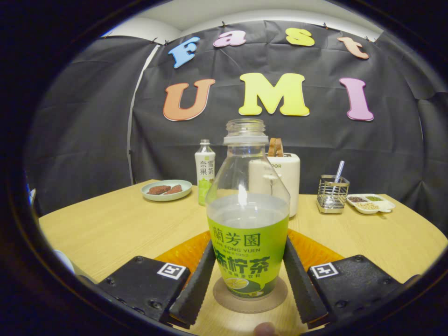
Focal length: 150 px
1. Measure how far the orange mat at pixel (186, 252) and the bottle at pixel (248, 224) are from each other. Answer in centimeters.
Roughly 6.1 cm.
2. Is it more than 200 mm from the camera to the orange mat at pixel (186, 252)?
No.
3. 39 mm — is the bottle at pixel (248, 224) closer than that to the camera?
No.
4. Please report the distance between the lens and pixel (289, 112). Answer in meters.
Roughly 0.571 m.
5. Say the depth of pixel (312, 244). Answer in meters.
Roughly 0.092 m.
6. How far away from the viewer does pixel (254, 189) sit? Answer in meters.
Roughly 0.094 m.
